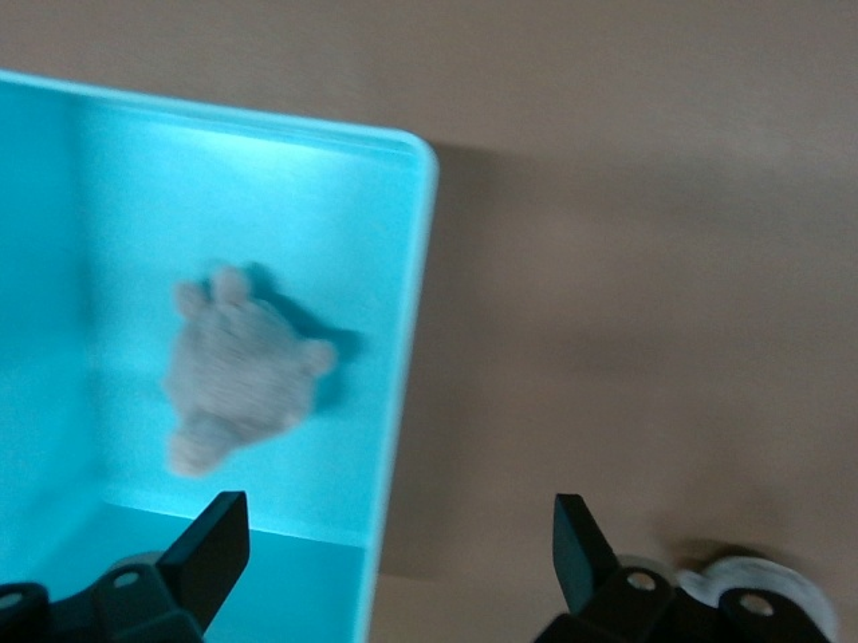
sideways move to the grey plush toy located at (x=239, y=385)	Left: 4.1 inches
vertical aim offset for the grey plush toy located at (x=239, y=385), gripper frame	Up: 0.6 inches
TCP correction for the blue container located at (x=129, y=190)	Left: 7.1 inches; up: 5.2 inches
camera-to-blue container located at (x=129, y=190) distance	12.7 inches
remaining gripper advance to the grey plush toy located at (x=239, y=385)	5.5 inches
